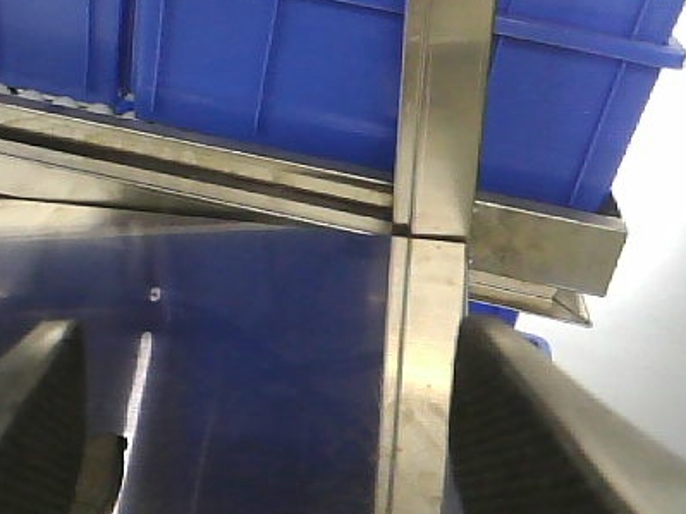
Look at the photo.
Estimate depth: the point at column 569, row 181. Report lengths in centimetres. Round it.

79

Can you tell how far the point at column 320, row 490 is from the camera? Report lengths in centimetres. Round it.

48

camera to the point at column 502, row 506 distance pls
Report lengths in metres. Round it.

0.11

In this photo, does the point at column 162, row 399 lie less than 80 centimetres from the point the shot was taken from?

yes

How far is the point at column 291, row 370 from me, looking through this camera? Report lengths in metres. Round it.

0.56

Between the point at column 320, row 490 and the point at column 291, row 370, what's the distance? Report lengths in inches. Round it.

4

